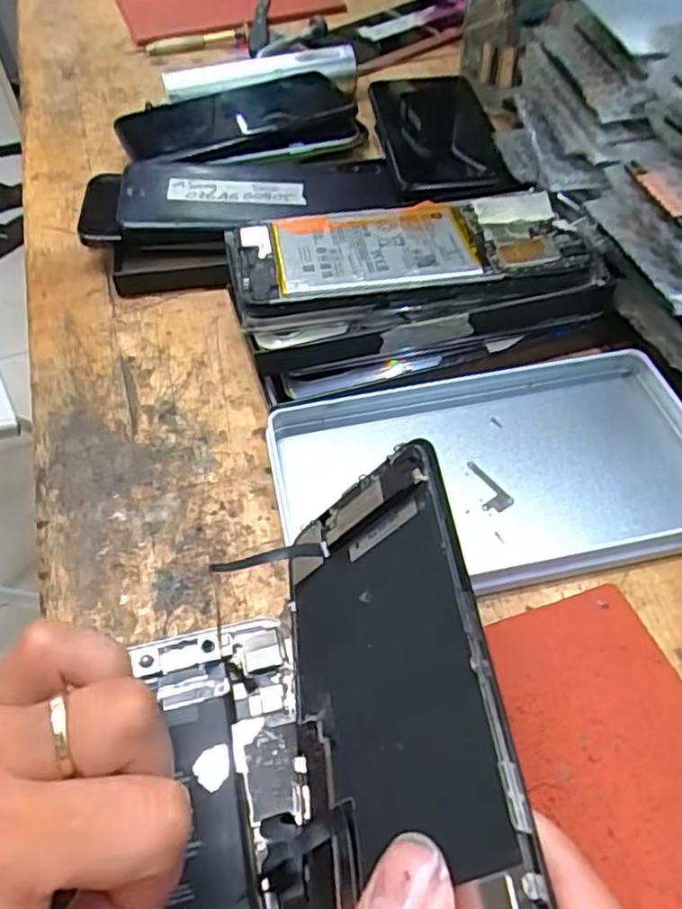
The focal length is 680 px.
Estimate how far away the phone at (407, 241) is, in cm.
31.7
